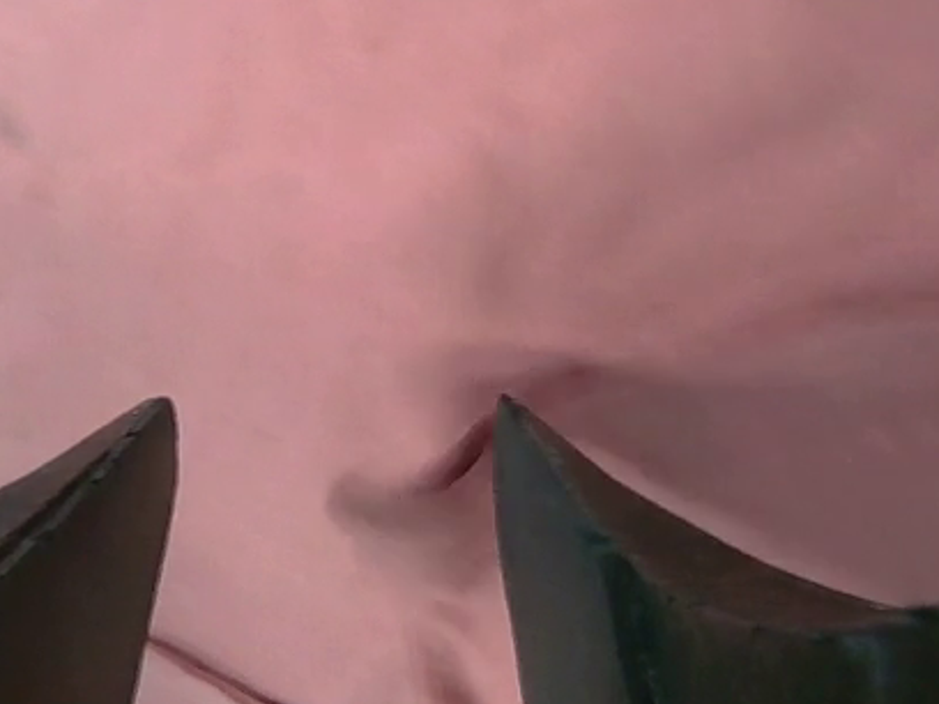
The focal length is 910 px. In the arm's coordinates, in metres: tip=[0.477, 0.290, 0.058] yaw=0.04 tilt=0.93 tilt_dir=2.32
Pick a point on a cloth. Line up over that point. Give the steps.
Cloth: at (332, 106)
Spot straight below the gripper: (466, 372)
Error right in the image ≈ -0.033 m
Error up in the image ≈ 0.051 m
Image right, in the arm's axes = (cos(yaw), sin(yaw)) = (cos(0.04), sin(0.04)) = (0.999, 0.040)
Image up, in the arm's axes = (-sin(yaw), cos(yaw)) = (-0.040, 0.999)
Move = error right · image right + error up · image up = -0.033 · (0.999, 0.040) + 0.051 · (-0.040, 0.999) = (-0.035, 0.050) m
New position = tip + move = (0.477, 0.290) + (-0.035, 0.050) = (0.442, 0.340) m
Length of the move = √((-0.035)² + 0.050²) = 0.061 m
Lined up before the move (within 0.02 m)? 0.061 ≥ 0.02, so no
